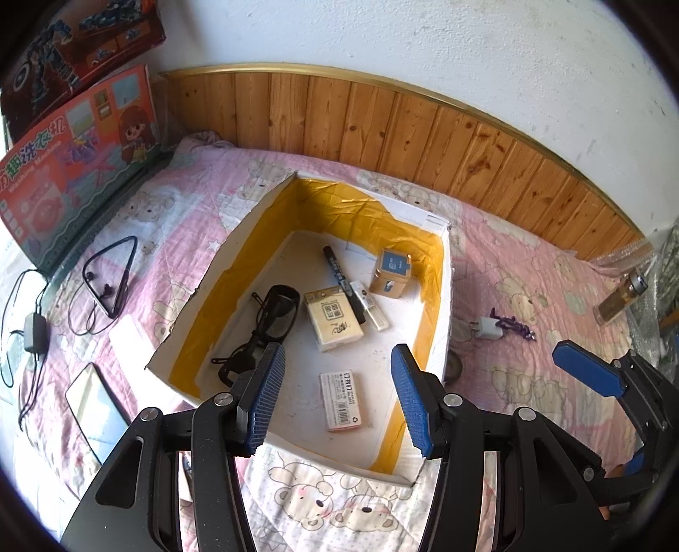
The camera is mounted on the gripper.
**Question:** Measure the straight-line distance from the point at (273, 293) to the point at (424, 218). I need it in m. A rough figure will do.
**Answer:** 0.22 m

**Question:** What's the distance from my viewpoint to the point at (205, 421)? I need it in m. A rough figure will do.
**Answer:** 0.06 m

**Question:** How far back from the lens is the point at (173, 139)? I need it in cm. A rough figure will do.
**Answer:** 55 cm

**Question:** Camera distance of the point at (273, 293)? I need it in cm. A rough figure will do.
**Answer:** 33 cm

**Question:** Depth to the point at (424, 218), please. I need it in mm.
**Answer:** 321 mm

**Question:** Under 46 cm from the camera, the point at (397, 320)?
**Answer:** yep

